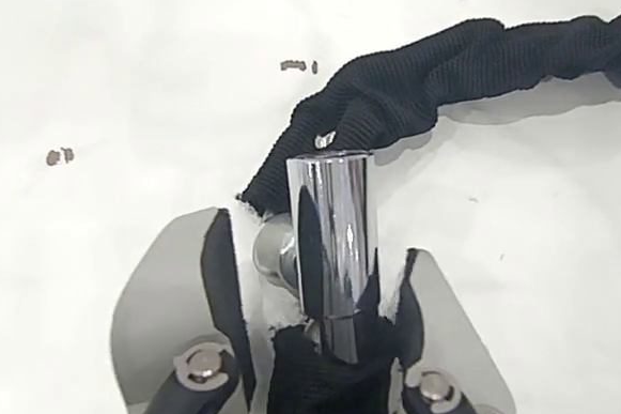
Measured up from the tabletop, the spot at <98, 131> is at 0.0 centimeters.
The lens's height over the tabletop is 13.9 centimeters.
